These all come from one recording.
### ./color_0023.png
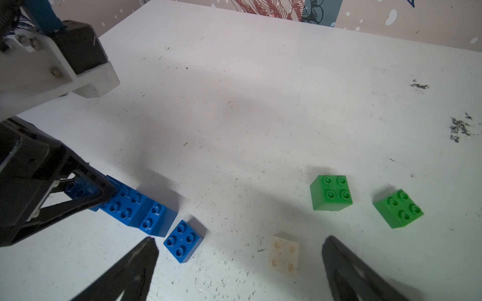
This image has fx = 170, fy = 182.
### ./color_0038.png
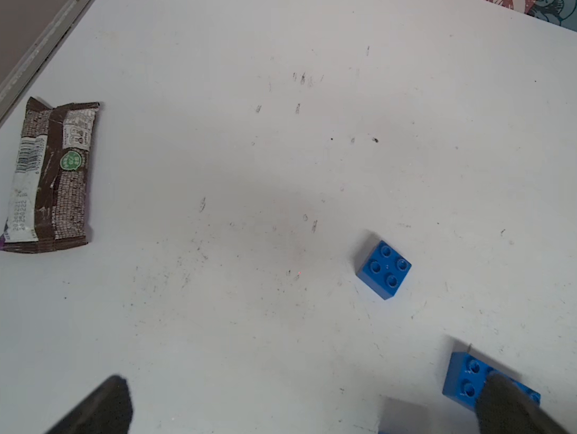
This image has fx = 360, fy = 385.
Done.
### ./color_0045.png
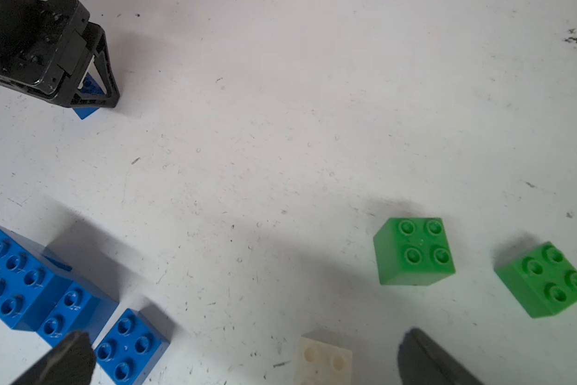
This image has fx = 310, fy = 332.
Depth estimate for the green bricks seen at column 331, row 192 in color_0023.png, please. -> 19.5 centimetres
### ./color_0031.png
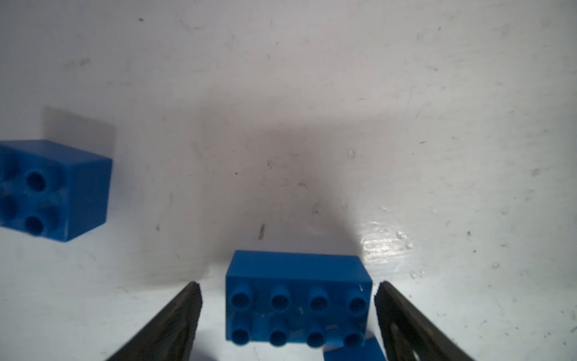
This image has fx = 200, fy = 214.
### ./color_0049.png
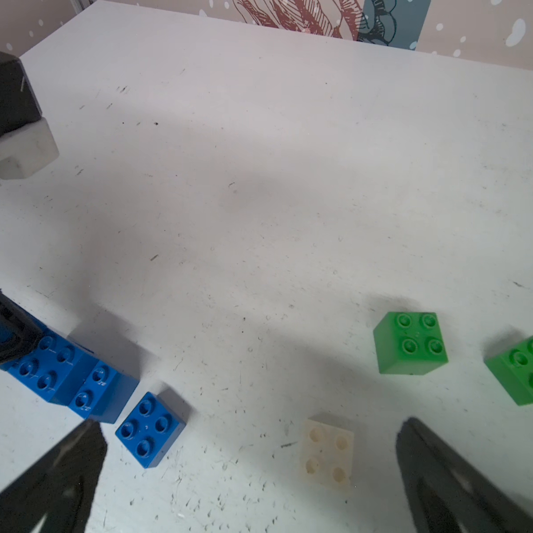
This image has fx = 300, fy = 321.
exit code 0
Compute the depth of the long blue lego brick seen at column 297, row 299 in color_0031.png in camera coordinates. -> 8.7 centimetres
